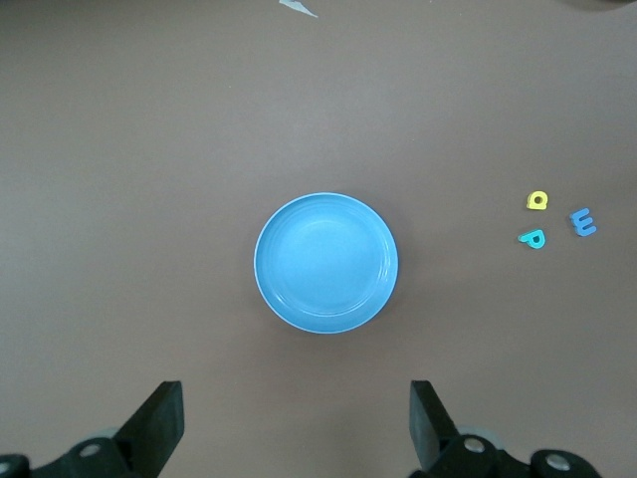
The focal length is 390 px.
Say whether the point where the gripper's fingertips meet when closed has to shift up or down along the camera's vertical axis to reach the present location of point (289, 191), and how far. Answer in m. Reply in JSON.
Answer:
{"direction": "up", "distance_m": 0.134}

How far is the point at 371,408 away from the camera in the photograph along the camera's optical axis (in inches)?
22.99

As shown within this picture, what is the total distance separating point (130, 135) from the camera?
53.6 centimetres

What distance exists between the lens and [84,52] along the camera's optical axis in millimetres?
521

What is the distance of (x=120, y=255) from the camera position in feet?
1.846

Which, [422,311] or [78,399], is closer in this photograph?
[422,311]

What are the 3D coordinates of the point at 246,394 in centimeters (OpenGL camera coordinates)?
(-11.5, -23.2, -58.8)

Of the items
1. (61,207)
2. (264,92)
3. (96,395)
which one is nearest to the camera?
(264,92)

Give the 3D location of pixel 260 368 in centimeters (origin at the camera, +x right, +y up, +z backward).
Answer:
(-9.3, -18.9, -58.1)

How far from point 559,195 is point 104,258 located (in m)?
0.656

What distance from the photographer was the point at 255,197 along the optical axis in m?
0.543

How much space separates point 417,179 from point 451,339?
0.780 feet

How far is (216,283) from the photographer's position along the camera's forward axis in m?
0.564

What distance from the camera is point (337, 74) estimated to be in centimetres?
51.5

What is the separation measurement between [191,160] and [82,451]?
48.3 cm

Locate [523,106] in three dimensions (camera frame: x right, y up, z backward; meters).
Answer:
(0.270, 0.184, -0.513)

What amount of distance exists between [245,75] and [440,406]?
503 mm

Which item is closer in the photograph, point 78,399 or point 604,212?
point 604,212

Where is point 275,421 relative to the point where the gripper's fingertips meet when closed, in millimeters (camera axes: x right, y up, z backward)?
(-61, -213, -428)

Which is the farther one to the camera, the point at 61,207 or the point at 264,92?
the point at 61,207

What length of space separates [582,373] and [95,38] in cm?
83.9

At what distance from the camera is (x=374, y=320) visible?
0.564 metres

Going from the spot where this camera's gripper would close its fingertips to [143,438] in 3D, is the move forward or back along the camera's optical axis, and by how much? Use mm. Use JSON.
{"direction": "back", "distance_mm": 47}

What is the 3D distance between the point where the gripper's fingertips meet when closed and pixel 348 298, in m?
0.393

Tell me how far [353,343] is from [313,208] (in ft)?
0.681

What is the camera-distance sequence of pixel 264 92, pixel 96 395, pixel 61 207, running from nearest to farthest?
pixel 264 92 < pixel 61 207 < pixel 96 395

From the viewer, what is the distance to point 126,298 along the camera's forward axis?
0.572 metres
